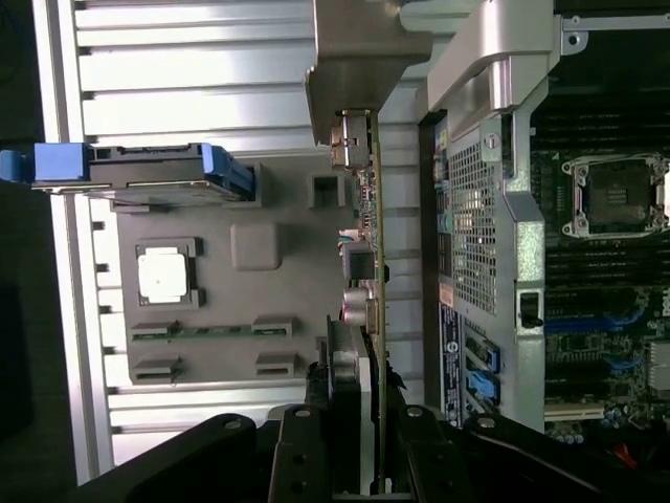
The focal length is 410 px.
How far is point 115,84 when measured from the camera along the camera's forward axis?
0.380 m

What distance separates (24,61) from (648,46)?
1.526 m

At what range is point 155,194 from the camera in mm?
267

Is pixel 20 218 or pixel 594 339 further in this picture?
pixel 20 218

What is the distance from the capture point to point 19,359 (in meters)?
1.246

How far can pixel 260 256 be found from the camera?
244 millimetres

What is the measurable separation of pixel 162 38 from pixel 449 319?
371 mm

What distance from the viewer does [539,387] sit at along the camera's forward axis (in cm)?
22.9

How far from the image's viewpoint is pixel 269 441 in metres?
0.103

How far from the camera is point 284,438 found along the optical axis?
0.093m

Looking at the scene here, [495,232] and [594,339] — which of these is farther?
[594,339]

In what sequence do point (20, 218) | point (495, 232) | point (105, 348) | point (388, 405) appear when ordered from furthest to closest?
point (20, 218) > point (105, 348) > point (495, 232) > point (388, 405)

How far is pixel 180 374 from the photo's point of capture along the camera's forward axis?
38.9 centimetres

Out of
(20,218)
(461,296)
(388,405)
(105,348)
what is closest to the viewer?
(388,405)

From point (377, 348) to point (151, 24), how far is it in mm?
393

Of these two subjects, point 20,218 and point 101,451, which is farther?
point 20,218

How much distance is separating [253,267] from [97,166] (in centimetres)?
10.4

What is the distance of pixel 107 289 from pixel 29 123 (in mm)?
1154

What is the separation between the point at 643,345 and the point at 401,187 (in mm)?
271

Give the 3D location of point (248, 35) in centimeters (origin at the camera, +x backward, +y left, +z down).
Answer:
(-37.6, 7.9, -20.3)

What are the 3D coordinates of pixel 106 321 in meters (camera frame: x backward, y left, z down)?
(-0.393, 0.219, 0.062)

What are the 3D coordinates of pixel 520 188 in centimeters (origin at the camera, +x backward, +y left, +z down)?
(-23.6, -10.7, -3.9)

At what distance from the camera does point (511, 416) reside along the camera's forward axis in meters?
0.236
